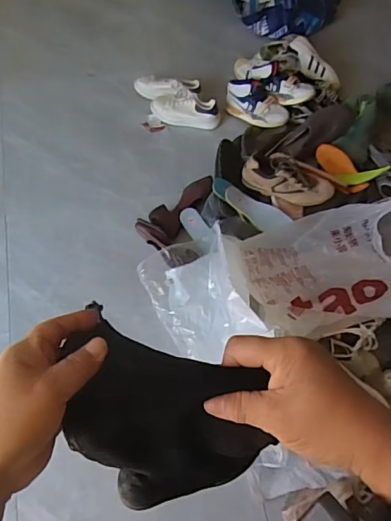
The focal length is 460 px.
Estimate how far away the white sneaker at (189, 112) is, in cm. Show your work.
Opposite edges: (149, 105), (220, 115)
Physical size across the view ≈ 25.7 cm
Size in pixels = √((220 - 149)² + (115 - 105)²) = 72 px
Distance = focal length × physical size / size in pixels = 460 × 25.7 / 72 = 164.2 cm
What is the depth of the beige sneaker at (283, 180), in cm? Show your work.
Opposite edges: (244, 163), (331, 197)
Physical size across the view ≈ 29.0 cm
Size in pixels = √((331 - 244)² + (197 - 163)²) = 93 px
Distance = focal length × physical size / size in pixels = 460 × 29.0 / 93 = 143.4 cm
